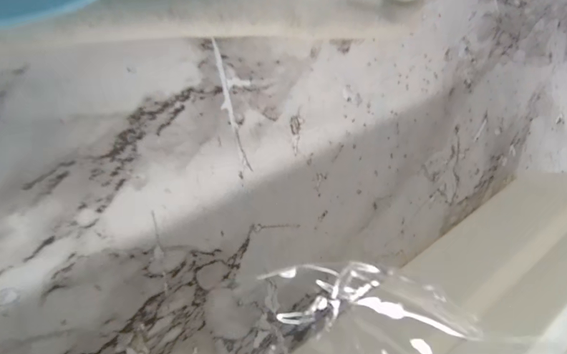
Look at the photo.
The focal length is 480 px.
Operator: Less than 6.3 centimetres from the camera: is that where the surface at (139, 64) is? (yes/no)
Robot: no
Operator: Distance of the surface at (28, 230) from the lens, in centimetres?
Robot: Measured from the camera, the surface at (28, 230) is 13.6 centimetres away.
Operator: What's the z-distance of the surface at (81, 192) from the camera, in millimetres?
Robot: Measured from the camera, the surface at (81, 192) is 145 millimetres away.
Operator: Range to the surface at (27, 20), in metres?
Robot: From the lens, the surface at (27, 20) is about 0.111 metres away.
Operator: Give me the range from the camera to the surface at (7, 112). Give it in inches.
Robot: The distance from the camera to the surface at (7, 112) is 5.1 inches.
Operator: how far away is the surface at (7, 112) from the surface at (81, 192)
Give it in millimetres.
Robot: In the real scene, the surface at (81, 192) and the surface at (7, 112) are separated by 30 millimetres, point to point.
